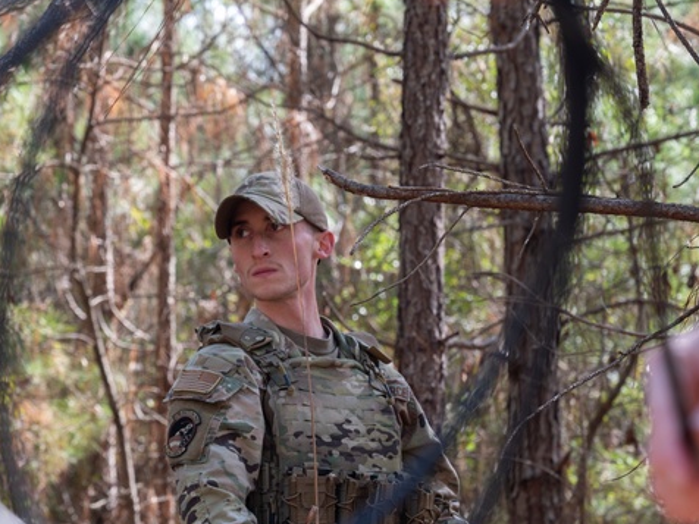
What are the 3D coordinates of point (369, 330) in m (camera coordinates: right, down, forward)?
(0.12, 0.41, 8.02)

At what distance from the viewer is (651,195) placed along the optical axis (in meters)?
3.35

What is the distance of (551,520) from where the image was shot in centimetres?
598

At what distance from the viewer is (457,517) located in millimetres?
3414

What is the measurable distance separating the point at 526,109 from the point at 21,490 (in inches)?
132

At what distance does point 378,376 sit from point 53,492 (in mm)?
6327

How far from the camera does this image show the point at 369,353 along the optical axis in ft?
11.8

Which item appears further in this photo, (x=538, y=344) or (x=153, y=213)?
(x=153, y=213)

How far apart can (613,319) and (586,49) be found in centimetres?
498

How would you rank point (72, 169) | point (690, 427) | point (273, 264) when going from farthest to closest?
point (72, 169) → point (273, 264) → point (690, 427)

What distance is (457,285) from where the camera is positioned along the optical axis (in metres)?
8.34

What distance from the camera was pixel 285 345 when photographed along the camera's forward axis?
10.9 ft

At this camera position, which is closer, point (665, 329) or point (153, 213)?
point (665, 329)

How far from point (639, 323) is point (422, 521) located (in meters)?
2.80

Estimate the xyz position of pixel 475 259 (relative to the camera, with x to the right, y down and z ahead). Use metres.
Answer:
(0.76, -0.02, 8.38)

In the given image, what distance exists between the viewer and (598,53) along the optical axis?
2946 millimetres

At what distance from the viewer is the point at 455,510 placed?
11.4ft

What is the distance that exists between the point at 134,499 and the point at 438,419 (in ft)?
9.83

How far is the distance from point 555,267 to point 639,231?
86.0 inches

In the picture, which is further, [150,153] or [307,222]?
[150,153]

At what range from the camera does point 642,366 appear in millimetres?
6451

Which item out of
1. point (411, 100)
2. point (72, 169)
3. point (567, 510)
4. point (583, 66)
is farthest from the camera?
point (72, 169)

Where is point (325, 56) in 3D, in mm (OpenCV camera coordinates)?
(-162, -1348, 9051)
